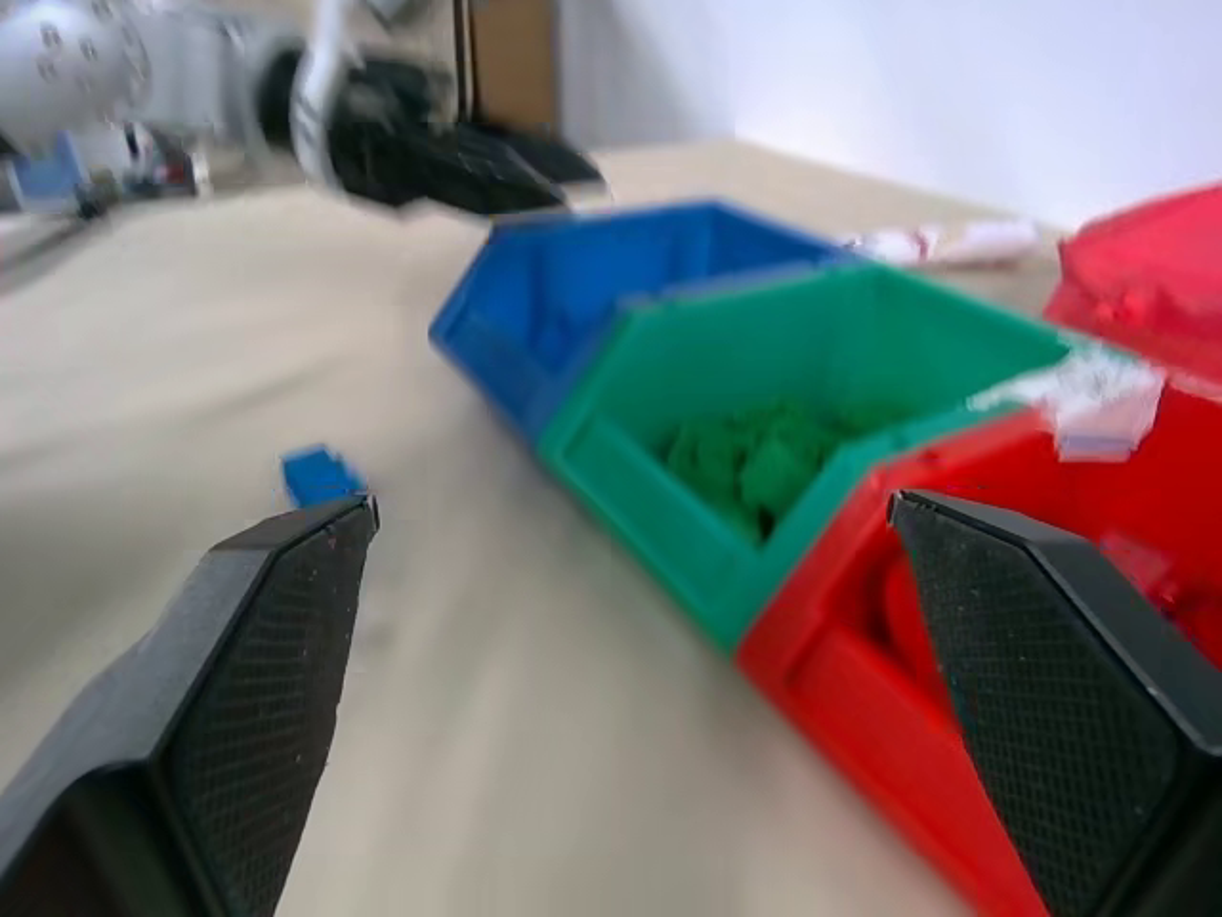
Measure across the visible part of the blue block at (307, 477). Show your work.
True size ≈ 2.4 cm
Endpoints: (285, 483), (348, 467)
Size in pixels = √((348 − 285)² + (483 − 467)²) = 65 px
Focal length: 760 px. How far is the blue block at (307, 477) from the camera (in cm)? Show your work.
Depth = focal length × true size / size in pixels = 760 × 2.4 / 65 = 28.1 cm
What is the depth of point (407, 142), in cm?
30.8
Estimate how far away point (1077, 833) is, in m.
0.066
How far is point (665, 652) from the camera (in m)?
0.240
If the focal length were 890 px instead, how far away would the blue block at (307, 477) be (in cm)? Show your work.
Depth = focal length × true size / size in pixels = 890 × 2.4 / 65 = 32.9 cm
